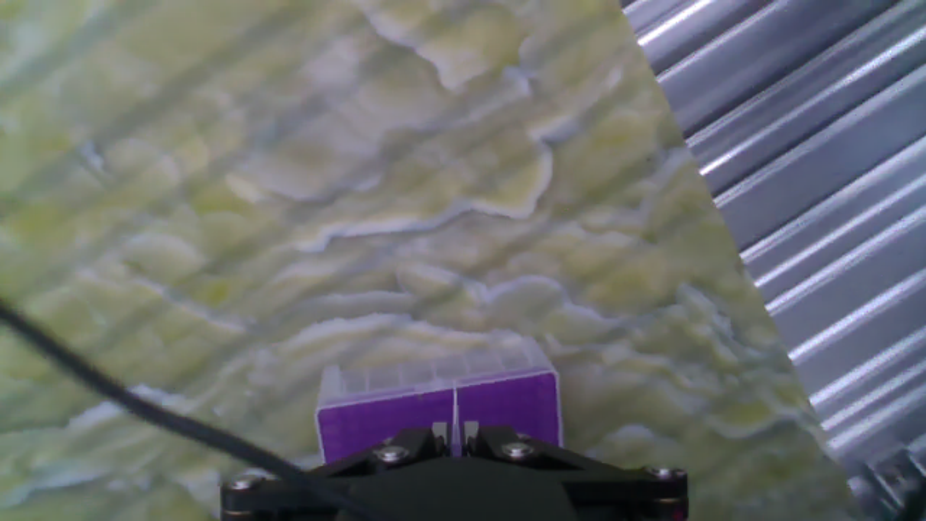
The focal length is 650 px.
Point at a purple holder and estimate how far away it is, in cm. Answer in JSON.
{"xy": [486, 385], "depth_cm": 32.5}
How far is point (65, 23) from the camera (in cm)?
29.2
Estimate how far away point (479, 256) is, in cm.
35.2
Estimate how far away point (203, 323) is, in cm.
34.1
